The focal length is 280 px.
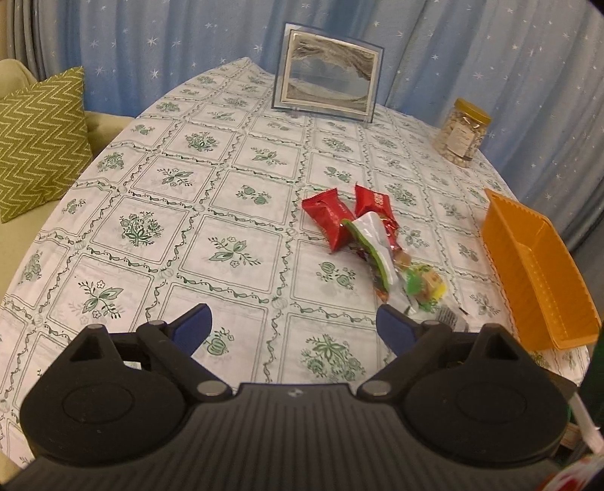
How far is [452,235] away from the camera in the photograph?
0.365 m

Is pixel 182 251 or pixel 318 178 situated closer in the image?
pixel 182 251

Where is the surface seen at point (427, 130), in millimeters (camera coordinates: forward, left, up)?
(664, -361, 293)

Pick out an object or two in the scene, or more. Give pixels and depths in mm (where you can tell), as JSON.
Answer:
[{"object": "green zigzag cushion", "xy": [38, 139]}, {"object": "empty orange tray", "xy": [540, 272]}, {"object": "white-and-green pouch", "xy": [372, 237], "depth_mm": 264}]

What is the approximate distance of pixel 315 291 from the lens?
0.835 ft

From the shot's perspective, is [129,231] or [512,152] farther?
[512,152]

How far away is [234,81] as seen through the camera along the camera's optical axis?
1.835 feet

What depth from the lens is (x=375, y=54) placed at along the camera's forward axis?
1.545 ft

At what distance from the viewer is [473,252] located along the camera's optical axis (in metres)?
0.351

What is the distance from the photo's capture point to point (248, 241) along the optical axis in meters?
0.276

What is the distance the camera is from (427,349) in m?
0.075

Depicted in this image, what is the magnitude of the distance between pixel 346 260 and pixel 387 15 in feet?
2.178

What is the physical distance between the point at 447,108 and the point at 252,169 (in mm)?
712

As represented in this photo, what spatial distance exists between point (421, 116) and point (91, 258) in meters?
0.905

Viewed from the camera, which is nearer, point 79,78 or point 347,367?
point 347,367

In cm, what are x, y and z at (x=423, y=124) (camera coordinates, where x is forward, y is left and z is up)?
(69.6, -36.7, 32.5)

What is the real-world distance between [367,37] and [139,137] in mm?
611

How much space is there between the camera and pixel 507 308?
11.46 inches
